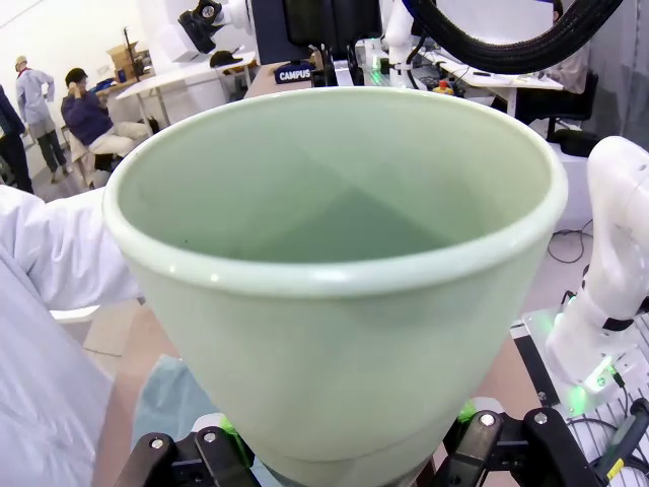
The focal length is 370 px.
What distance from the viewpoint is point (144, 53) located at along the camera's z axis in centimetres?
316.7

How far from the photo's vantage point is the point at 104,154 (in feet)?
8.98

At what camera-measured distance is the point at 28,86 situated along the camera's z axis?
293.9 centimetres

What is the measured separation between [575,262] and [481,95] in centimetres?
110.5

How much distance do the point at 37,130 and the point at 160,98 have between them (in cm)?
191.0

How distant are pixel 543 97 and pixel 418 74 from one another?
874mm

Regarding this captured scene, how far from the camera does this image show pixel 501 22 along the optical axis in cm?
151.5

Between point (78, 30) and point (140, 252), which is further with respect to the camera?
point (78, 30)

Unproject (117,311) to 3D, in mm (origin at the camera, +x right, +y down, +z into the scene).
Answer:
(-1238, 371, 1949)

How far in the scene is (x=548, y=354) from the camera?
22.30 inches

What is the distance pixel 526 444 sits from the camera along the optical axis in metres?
0.08

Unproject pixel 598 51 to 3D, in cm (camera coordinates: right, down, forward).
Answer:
(254.7, -184.1, 235.3)

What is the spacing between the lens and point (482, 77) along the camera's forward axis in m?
1.66

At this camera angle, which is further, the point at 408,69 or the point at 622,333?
the point at 408,69

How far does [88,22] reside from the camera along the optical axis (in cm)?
281.1

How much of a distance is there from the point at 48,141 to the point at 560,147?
517.8 cm

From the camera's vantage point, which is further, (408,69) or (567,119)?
(567,119)
